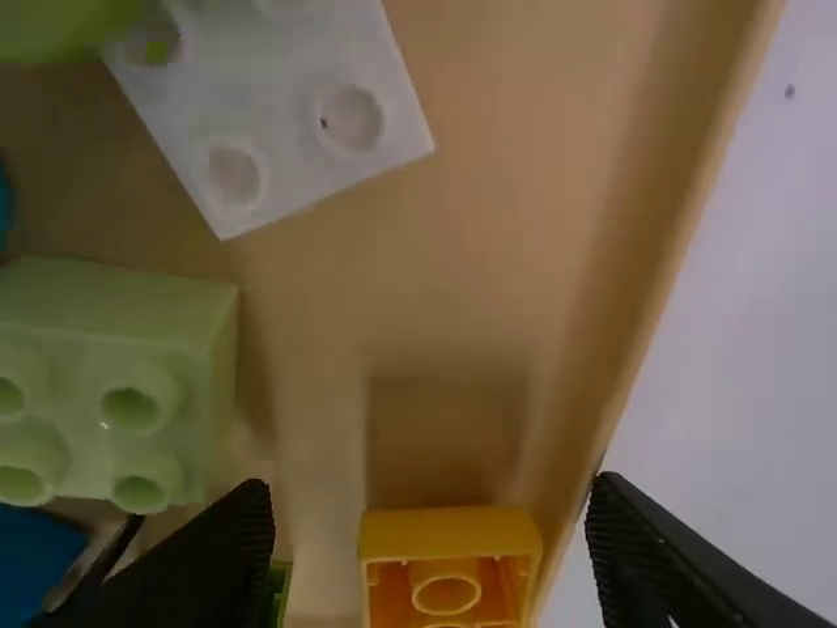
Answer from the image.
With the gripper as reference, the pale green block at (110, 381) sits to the left.
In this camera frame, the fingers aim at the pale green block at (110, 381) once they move up.
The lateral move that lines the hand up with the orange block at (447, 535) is 0.3 cm to the right.
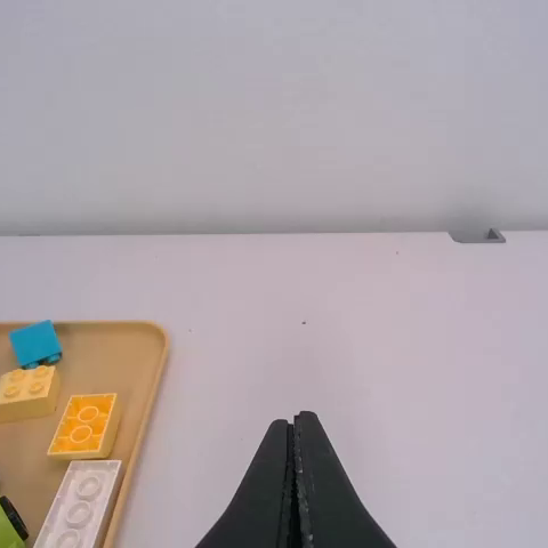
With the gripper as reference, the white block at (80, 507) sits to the left.
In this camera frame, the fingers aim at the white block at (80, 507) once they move down.
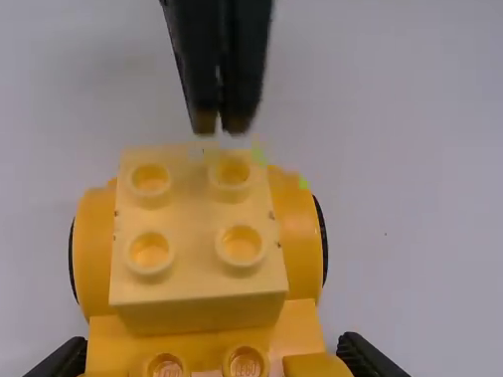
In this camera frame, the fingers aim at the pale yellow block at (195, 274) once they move up.
